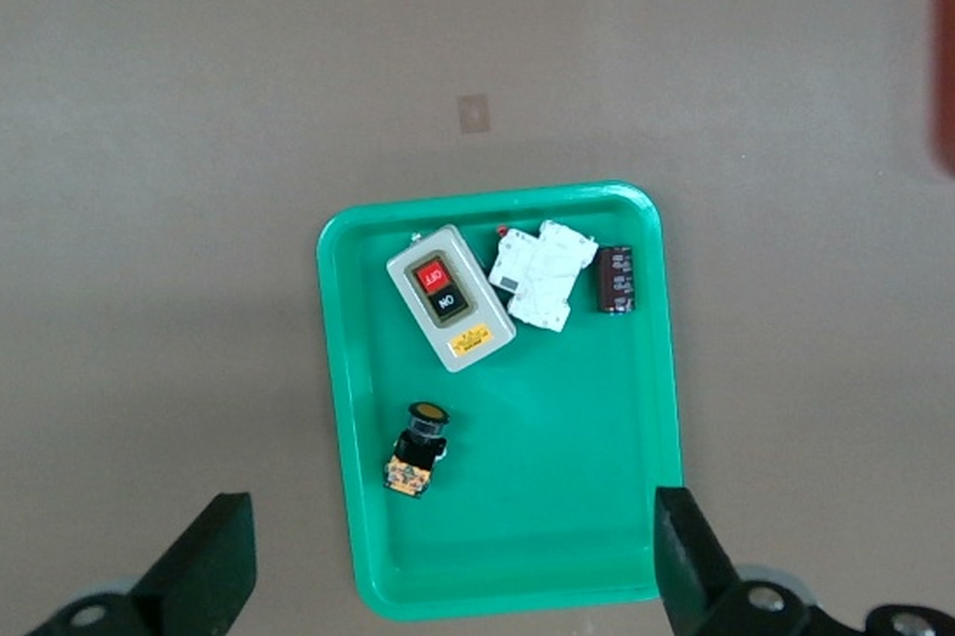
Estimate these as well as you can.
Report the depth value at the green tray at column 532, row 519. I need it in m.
0.556
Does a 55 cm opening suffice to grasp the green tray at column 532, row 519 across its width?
yes
